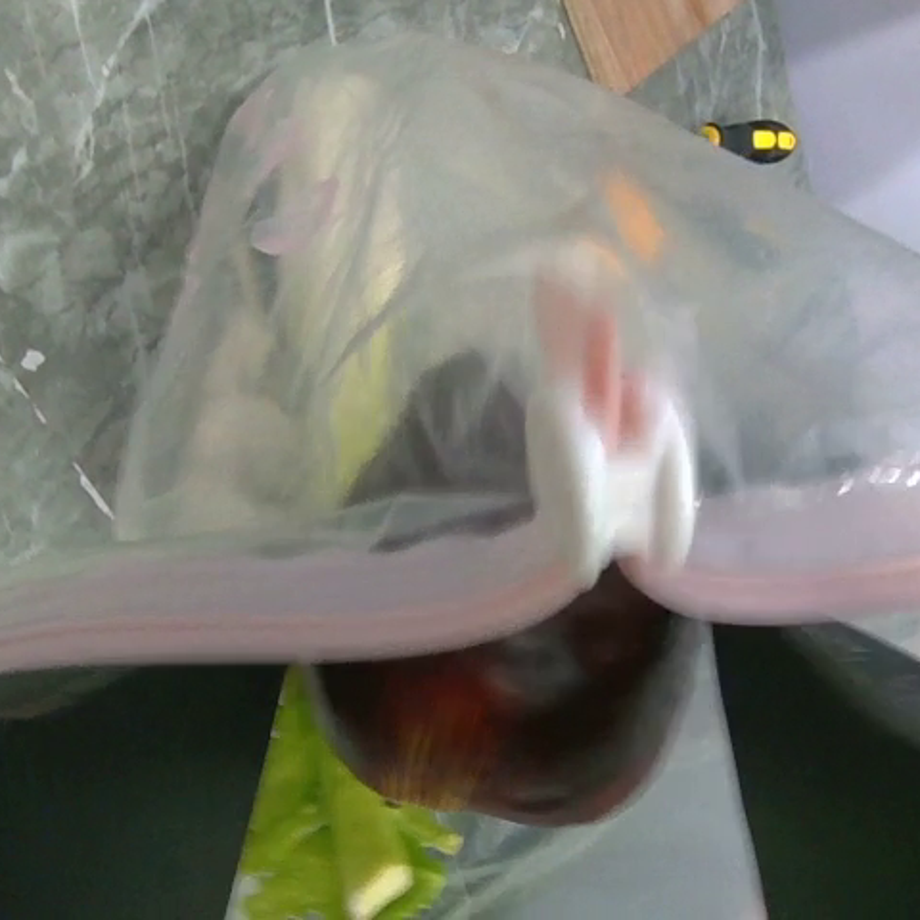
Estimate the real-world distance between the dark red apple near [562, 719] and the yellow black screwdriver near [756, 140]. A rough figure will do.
56 centimetres.
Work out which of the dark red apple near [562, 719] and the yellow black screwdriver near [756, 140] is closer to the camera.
The dark red apple.
